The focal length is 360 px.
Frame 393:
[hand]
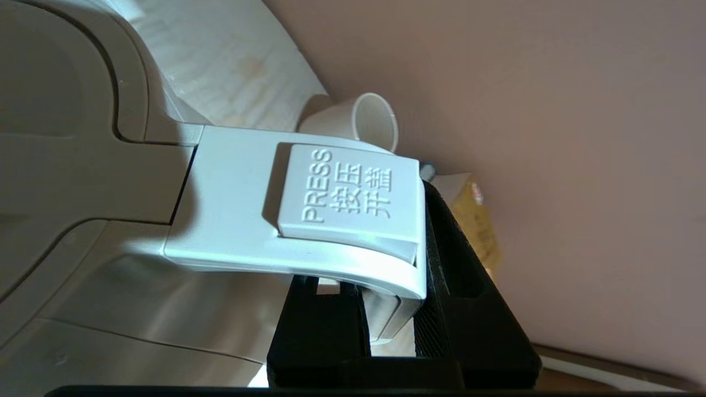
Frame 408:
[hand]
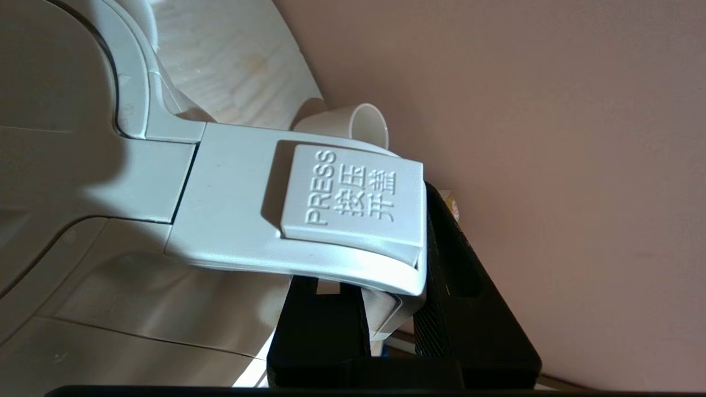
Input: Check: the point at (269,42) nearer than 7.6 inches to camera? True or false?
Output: False
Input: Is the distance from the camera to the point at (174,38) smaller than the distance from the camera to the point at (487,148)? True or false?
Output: True
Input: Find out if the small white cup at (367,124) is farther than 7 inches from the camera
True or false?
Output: True
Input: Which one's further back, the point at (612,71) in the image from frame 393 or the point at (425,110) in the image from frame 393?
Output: The point at (425,110) in the image from frame 393
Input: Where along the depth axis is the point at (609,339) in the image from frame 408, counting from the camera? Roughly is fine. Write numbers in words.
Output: Twenty-two inches
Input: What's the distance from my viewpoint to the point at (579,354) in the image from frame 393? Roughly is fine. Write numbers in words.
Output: Twenty-eight inches
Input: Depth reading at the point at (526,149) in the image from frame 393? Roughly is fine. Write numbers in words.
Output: Sixteen inches
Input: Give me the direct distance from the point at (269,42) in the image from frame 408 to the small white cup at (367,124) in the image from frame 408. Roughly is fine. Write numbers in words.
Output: Six inches
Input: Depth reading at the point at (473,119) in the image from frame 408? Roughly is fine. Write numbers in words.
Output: Sixteen inches
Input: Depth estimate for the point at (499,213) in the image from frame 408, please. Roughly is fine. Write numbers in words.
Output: Nineteen inches
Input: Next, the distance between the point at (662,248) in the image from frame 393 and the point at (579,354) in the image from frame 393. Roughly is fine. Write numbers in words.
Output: Fifteen inches
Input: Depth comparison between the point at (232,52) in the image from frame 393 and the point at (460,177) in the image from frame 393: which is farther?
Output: The point at (460,177) in the image from frame 393
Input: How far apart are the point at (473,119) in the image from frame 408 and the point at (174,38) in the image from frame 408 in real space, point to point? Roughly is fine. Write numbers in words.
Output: Thirteen inches
